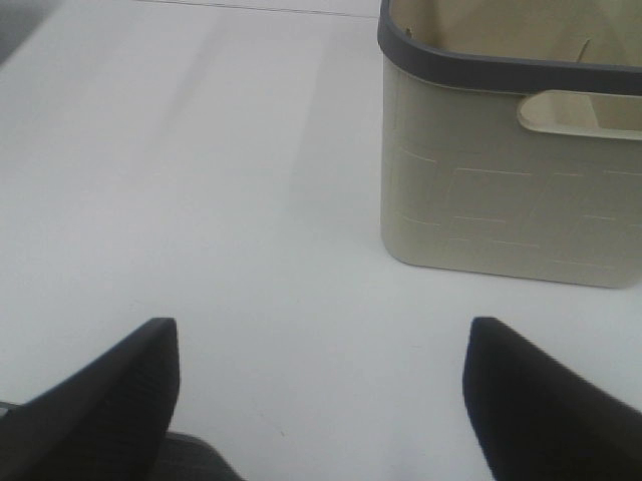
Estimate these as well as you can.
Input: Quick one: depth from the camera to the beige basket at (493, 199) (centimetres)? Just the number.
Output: 34.1
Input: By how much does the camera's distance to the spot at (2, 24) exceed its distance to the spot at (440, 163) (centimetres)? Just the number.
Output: 36.5
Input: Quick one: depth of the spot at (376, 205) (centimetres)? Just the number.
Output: 47.4
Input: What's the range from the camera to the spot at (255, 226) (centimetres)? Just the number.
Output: 45.9
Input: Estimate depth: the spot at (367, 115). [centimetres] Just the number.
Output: 55.9
